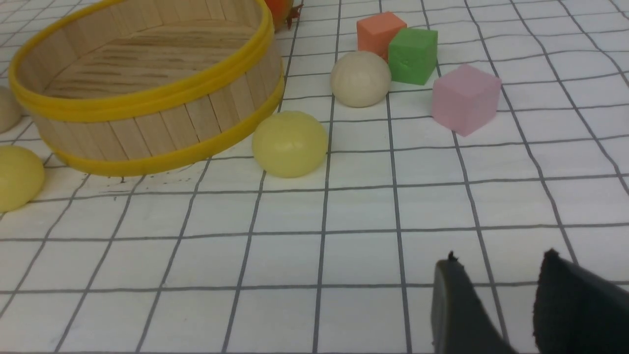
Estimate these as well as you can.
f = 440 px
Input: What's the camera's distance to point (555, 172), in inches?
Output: 11.6in.
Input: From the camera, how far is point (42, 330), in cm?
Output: 26.5cm.
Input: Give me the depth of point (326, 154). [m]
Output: 0.341m.
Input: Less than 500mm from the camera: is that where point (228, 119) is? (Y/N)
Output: Y.
